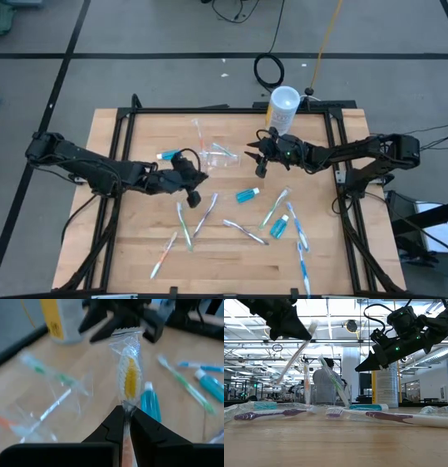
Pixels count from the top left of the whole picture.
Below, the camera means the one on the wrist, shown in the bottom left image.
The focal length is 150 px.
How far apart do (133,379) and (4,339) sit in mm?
2257

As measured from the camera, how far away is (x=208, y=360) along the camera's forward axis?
0.432 metres

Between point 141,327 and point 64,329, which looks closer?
point 141,327

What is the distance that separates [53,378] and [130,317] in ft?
0.753

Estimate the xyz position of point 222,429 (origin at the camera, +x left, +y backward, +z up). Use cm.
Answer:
(-21.7, -29.4, -9.0)

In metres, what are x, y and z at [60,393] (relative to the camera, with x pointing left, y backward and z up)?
(0.114, -0.335, -0.023)

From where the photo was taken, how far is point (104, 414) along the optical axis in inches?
12.02

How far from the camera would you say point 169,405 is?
0.325 meters

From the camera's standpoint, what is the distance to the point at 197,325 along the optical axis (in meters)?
0.519

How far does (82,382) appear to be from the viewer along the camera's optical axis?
0.358m

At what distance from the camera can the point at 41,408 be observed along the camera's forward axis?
309 mm

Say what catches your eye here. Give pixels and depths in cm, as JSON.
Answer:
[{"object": "wrapped yellow-bristled toothbrush", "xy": [130, 379], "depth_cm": 9.7}]

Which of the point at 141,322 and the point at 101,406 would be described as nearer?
the point at 141,322

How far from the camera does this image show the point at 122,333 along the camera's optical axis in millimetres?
267

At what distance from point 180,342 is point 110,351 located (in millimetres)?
232

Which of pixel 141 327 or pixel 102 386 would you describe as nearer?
pixel 141 327

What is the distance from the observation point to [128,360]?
3.74 inches

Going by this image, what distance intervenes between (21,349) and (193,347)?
0.507 metres
